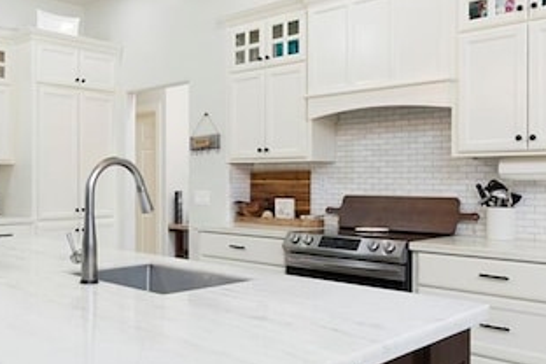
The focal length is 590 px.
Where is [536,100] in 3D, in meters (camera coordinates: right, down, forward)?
(1.32, -0.42, 3.31)

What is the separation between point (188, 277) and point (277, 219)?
2.43 meters

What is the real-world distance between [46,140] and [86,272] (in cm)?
351

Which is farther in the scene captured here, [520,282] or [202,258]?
[202,258]

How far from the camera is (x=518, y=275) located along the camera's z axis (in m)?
3.08

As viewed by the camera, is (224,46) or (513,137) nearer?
(513,137)

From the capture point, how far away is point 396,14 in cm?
379

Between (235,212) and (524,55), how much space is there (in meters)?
2.37

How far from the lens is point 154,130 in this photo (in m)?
7.19

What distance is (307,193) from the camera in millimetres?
4594

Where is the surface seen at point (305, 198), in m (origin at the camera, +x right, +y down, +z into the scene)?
(0.23, 0.13, 4.60)

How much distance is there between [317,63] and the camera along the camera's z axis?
415 centimetres

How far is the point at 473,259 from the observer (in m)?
3.23

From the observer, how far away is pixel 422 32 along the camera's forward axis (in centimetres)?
370

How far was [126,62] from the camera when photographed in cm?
565

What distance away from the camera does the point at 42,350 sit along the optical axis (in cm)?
106

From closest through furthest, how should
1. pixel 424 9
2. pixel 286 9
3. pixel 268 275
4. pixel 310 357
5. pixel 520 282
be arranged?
pixel 310 357 → pixel 268 275 → pixel 520 282 → pixel 424 9 → pixel 286 9

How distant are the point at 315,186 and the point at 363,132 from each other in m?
0.55

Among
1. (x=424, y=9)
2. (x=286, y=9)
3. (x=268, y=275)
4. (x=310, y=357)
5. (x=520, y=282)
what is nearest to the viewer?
(x=310, y=357)

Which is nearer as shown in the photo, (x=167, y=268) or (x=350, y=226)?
(x=167, y=268)

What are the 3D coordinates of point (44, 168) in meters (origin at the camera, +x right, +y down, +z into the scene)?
(-2.01, -0.12, 4.94)

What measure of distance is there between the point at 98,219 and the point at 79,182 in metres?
0.42

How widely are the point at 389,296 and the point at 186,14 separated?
158 inches
